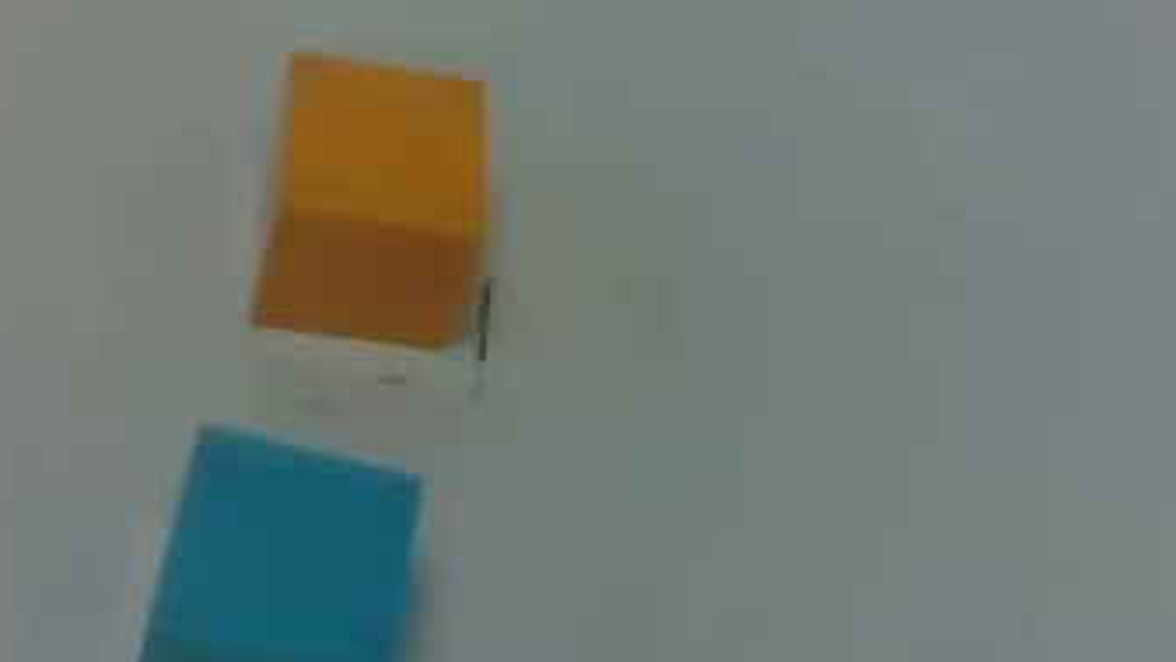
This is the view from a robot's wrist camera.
Does a 3 inches opening suffice to grasp the orange cube across its width? Return a boolean.

True

In this picture, how far from the camera is the orange cube? Answer in inches. Round it.

16

